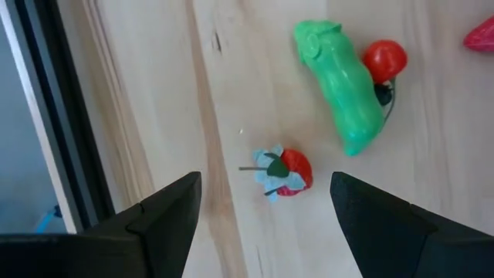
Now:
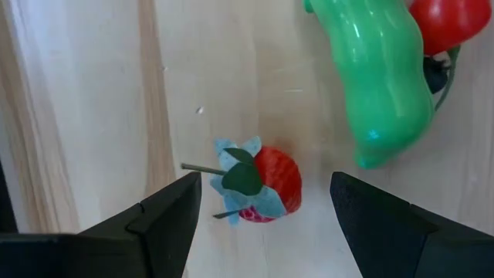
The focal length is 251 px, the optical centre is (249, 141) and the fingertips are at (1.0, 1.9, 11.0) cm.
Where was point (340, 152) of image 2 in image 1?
[333, 147]
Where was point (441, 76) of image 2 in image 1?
[388, 94]
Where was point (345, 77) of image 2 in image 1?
[330, 102]
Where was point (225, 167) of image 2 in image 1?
[264, 164]
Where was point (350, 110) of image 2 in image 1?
[336, 122]
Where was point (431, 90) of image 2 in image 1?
[381, 105]
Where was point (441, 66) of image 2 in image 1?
[387, 89]
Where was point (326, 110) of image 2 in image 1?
[321, 122]
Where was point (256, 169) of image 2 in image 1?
[283, 163]
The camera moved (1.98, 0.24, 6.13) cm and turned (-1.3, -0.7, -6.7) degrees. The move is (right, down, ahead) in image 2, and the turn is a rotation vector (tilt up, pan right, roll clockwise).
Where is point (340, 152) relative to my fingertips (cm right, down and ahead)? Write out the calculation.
In image 1: (333, 147)
Lens distortion: small
Corrected for the turn = (333, 147) rotated by (1.3, 0.7, 6.7) degrees = (335, 151)
Disparity in x = 335 - 340 = -5 px, too small to triangulate
Estimated depth: about 11.3 cm
Right of the camera = (x - centre x) * depth / focal length = (340 - 249) * 11.3 / 251 = 4.1 cm
Down from the camera = (y - centre y) * depth / focal length = (152 - 141) * 11.3 / 251 = 0.5 cm
Offset = (right, down, depth) - fingertips = (4.1, 0.5, 11.3) - (1.0, 1.9, 11.0) = (3.1, -1.4, 0.3) cm
Is that point where the fingertips would close? maybe
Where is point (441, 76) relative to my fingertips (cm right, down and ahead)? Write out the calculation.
In image 1: (388, 94)
Lens distortion: small
Corrected for the turn = (388, 94) rotated by (1.3, 0.7, 6.7) degrees = (398, 105)
Disparity in x = 398 - 441 = -43 px
Pixels from centre = 398 - 249 = 149 px
Depth = (focal length * move right - pixels from centre * move ahead) / disparity = (251 * 1.98 - 149 * 6.13) / (-43) = (496.98 - 913.37) / (-43) = -416.39 / (-43) = 9.7 cm
Right of the camera = (x - centre x) * depth / focal length = (441 - 249) * 9.7 / 251 = 7.4 cm
Down from the camera = (y - centre y) * depth / focal length = (76 - 141) * 9.7 / 251 = -2.5 cm
Offset = (right, down, depth) - fingertips = (7.4, -2.5, 9.7) - (1.0, 1.9, 11.0) = (6.4, -4.4, -1.3) cm
Is that point where the fingertips would close? no
